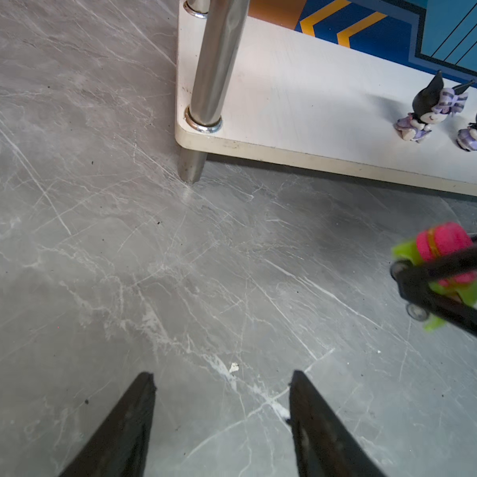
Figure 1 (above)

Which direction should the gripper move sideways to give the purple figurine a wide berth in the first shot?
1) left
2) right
1
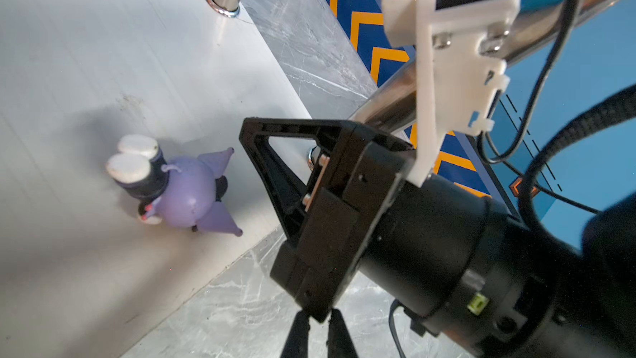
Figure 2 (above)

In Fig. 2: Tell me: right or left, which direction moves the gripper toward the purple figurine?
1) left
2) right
1
